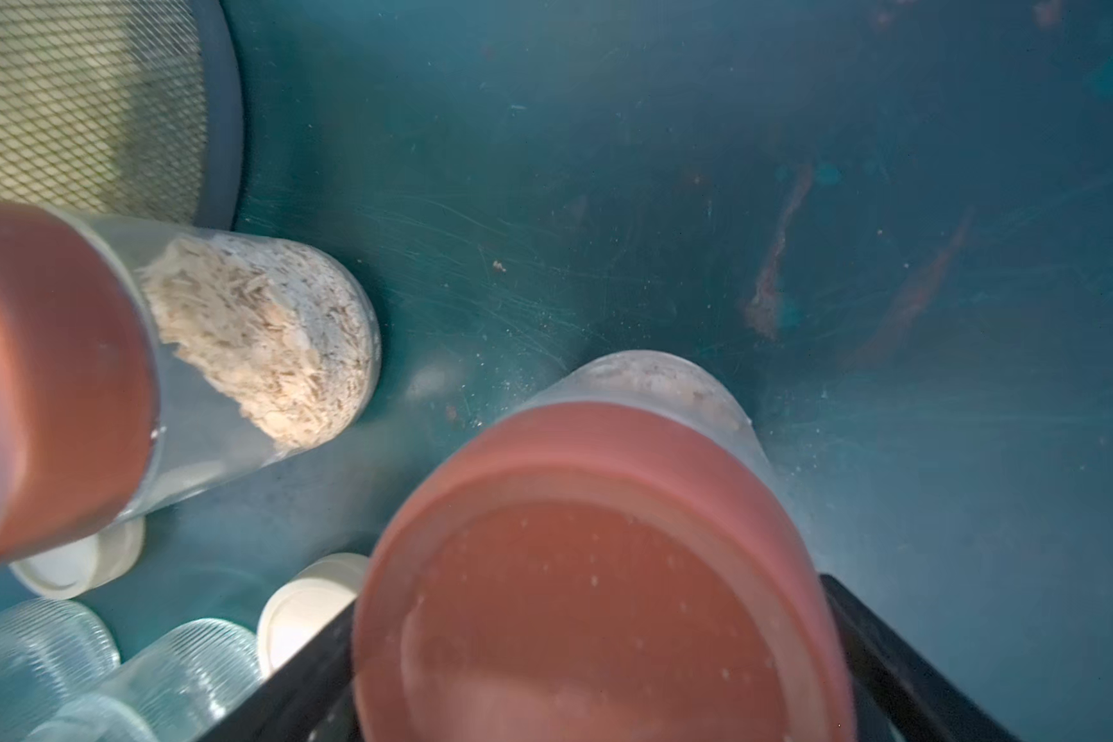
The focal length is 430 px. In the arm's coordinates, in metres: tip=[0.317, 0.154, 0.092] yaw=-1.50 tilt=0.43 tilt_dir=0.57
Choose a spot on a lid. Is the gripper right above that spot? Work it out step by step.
Lid: at (305, 605)
Where the gripper would land: (593, 606)
Gap right in the image ~ -0.146 m
Gap up in the image ~ -0.061 m
Image right, in the arm's axes = (cos(yaw), sin(yaw)) = (cos(-1.50), sin(-1.50)) = (0.071, -0.997)
Image up, in the arm's axes = (-sin(yaw), cos(yaw)) = (0.997, 0.071)
Move = gap right * image right + gap up * image up = -0.146 * (0.071, -0.997) + (-0.061) * (0.997, 0.071) = (-0.071, 0.141) m
Target = tip + move = (0.317, 0.154) + (-0.071, 0.141) = (0.246, 0.295) m
Length of the move = sqrt((-0.071)**2 + 0.141**2) = 0.158 m
Lined up (within 0.02 m)? 0.158 >= 0.02, so no
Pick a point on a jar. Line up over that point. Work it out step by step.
Jar: at (181, 351)
Where the gripper would land: (593, 606)
Gap right in the image ~ -0.109 m
Gap up in the image ~ 0.050 m
Image right, in the arm's axes = (cos(yaw), sin(yaw)) = (cos(-1.50), sin(-1.50)) = (0.071, -0.997)
Image up, in the arm's axes = (-sin(yaw), cos(yaw)) = (0.997, 0.071)
Move = gap right * image right + gap up * image up = -0.109 * (0.071, -0.997) + 0.050 * (0.997, 0.071) = (0.042, 0.112) m
Target = tip + move = (0.317, 0.154) + (0.042, 0.112) = (0.359, 0.266) m
Length of the move = sqrt(0.042**2 + 0.112**2) = 0.120 m
Lined up already (within 0.02 m)? 0.120 >= 0.02, so no
